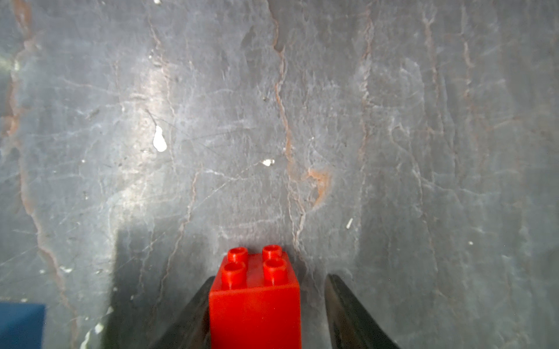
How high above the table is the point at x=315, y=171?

Roughly 0.0 cm

